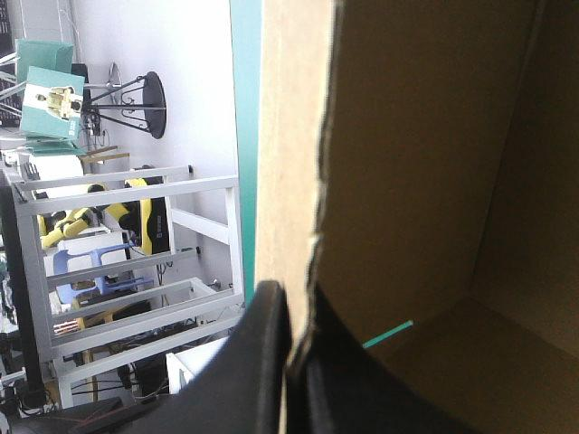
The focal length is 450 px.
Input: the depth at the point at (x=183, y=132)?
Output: about 3126 millimeters
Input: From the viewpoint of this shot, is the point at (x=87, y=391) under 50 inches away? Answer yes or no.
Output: no
